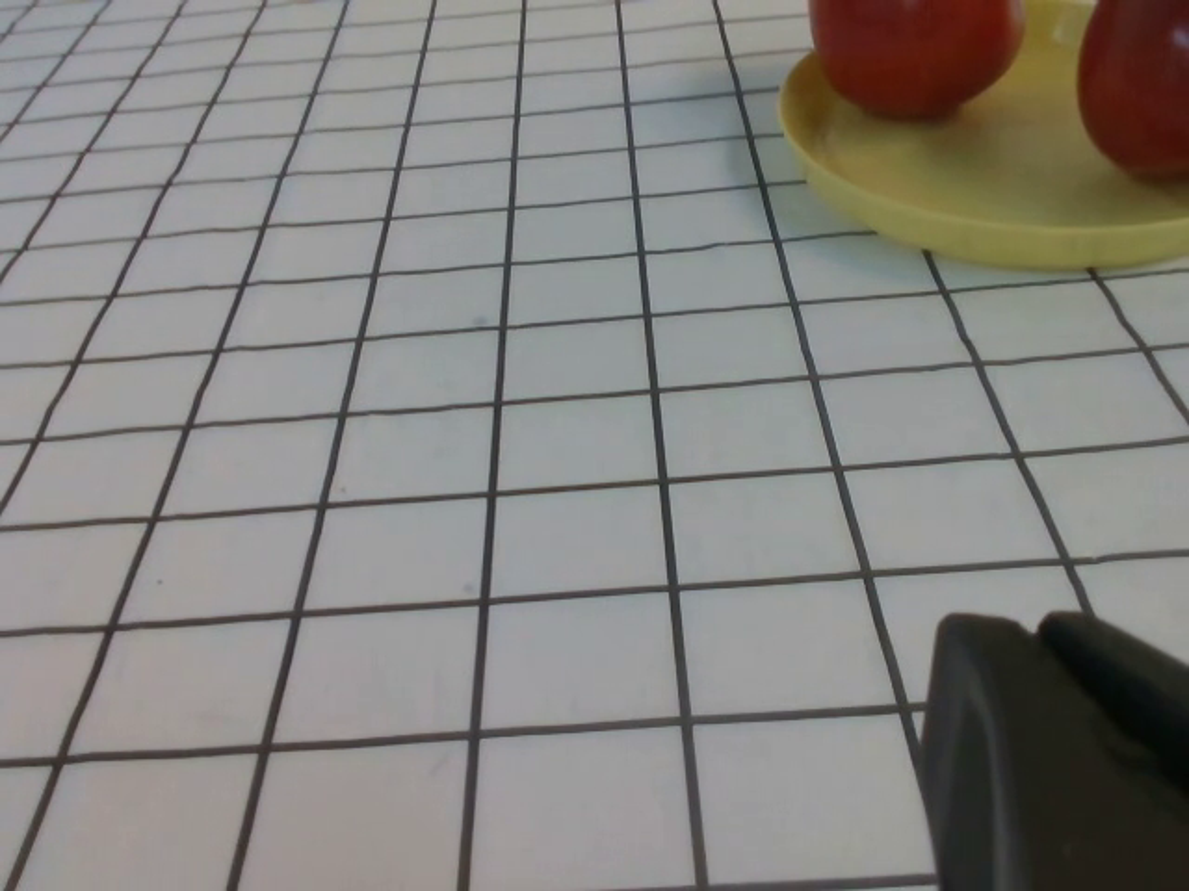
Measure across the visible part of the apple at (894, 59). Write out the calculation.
Physical size ≈ 6.7 cm
Edge pixels: (822, 59), (1011, 59)
Apparent size = 1011 − 822 = 189 px
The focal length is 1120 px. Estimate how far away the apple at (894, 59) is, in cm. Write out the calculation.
Distance from the camera = focal length × physical size ÷ apparent size = 1120 × 6.7 ÷ 189 = 39.7 cm
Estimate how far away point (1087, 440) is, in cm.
30.6
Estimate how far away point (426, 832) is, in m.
0.242
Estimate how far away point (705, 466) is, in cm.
31.5
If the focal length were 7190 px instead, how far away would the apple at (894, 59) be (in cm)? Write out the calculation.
Distance from the camera = focal length × physical size ÷ apparent size = 7190 × 6.7 ÷ 189 = 254.9 cm
